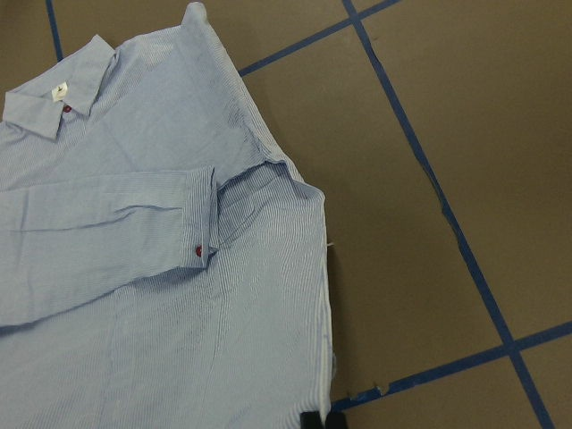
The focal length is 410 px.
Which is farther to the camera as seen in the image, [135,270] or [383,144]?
[135,270]

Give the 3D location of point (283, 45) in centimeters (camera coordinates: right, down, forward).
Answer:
(-0.4, -20.8, 51.2)

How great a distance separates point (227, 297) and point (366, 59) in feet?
1.028

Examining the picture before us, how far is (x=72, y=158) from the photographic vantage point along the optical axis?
54.8cm

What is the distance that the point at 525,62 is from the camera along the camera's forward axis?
1.428ft

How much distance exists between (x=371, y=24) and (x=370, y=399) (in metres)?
0.414

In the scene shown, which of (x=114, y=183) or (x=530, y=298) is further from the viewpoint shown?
(x=114, y=183)

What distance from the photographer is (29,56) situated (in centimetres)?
61.8

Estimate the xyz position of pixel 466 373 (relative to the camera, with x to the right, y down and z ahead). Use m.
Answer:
(0.167, 0.149, 0.384)

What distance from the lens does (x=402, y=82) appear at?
0.464 meters

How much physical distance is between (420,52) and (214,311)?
36.7 centimetres

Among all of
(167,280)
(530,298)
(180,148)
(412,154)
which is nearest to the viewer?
(530,298)

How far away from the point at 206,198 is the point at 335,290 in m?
0.181

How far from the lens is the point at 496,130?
428 mm

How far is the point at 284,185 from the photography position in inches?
17.86

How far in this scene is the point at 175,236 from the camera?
0.482 m

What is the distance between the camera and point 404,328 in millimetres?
406

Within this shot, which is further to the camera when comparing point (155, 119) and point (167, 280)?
point (155, 119)

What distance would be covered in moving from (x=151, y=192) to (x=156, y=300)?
0.130 meters

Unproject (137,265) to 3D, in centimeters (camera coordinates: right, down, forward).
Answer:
(-17.7, 6.2, 48.9)

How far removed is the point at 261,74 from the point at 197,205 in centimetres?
17.9

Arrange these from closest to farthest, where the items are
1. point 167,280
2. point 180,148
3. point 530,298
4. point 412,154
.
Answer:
1. point 530,298
2. point 412,154
3. point 167,280
4. point 180,148

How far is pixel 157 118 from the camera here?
52.6cm
